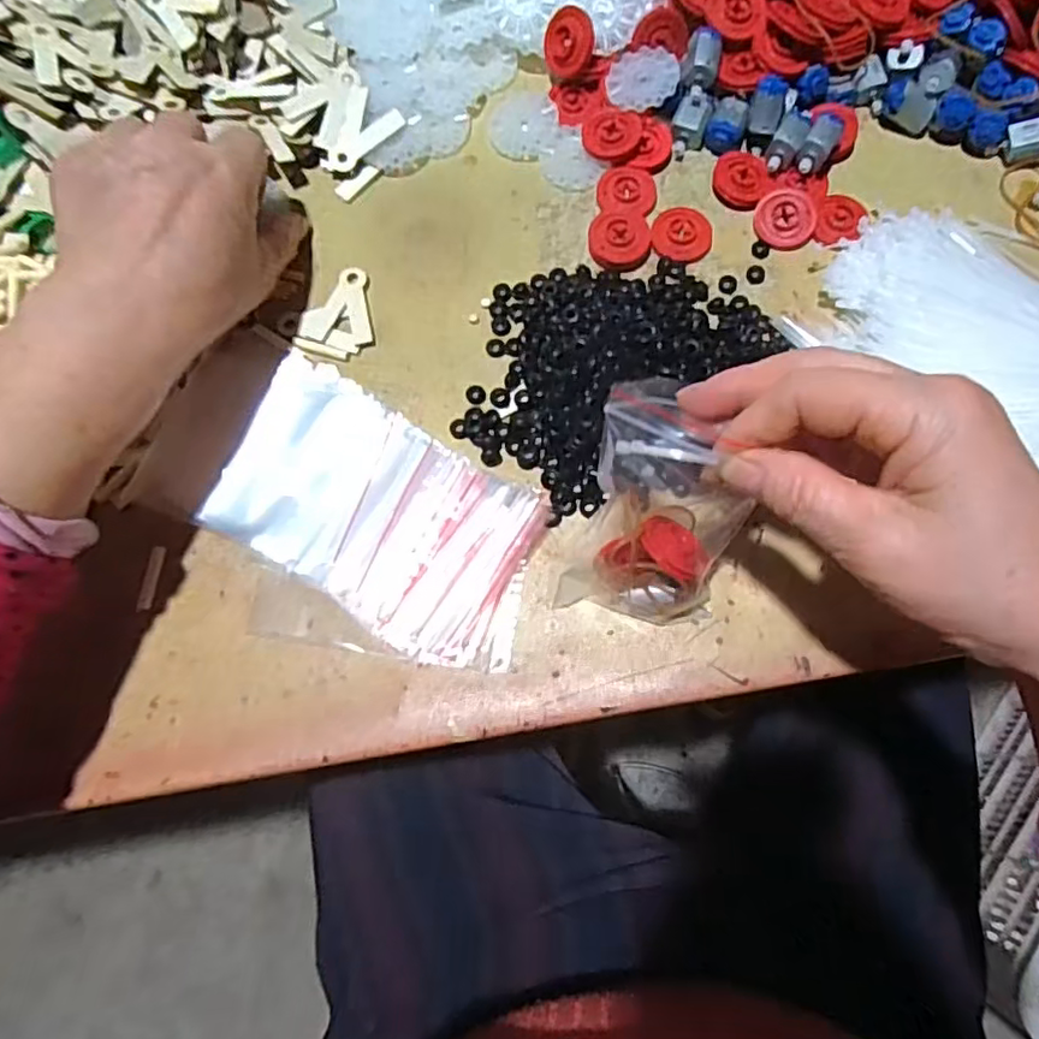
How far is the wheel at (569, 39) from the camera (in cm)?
38.5
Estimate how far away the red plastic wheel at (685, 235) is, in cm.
37.7
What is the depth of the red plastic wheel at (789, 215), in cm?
37.6
